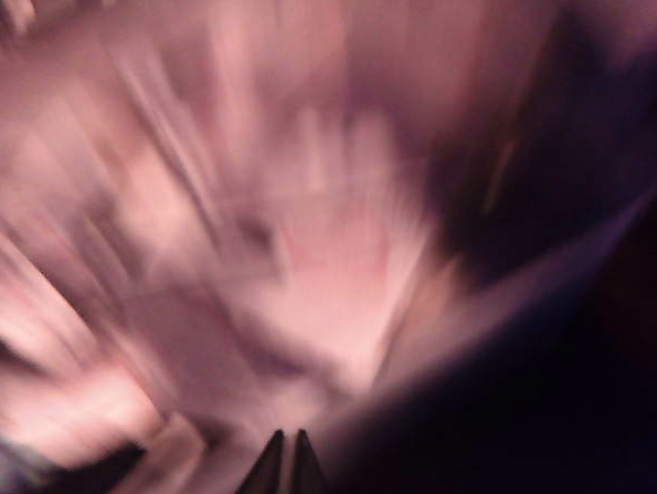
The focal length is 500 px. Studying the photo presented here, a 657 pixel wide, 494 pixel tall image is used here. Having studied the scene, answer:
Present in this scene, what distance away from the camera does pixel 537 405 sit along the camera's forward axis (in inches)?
6.85

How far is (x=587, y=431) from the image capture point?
16.7 cm

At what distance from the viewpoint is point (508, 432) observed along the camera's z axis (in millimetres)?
173

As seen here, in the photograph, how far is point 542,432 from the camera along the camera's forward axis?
17.0cm

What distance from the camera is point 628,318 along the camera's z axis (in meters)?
0.178

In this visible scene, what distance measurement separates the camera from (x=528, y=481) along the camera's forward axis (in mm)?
166

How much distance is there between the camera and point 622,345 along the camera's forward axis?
175 mm

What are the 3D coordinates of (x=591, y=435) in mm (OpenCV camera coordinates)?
(87, 63, 167)

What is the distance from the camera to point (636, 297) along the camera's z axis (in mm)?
180

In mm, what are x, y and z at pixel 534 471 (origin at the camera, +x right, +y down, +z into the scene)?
(68, 74, 166)

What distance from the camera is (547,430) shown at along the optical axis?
0.170 metres
